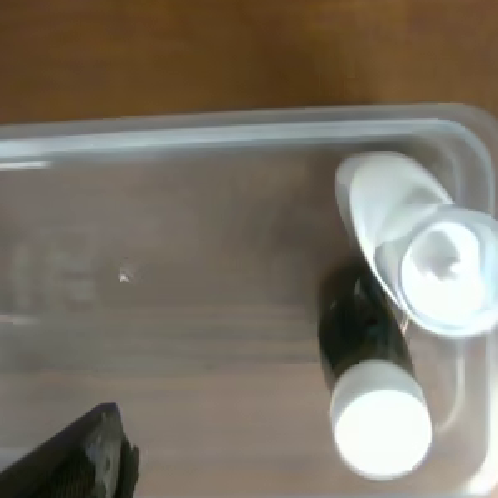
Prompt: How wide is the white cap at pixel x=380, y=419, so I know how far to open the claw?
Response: 3.0 centimetres

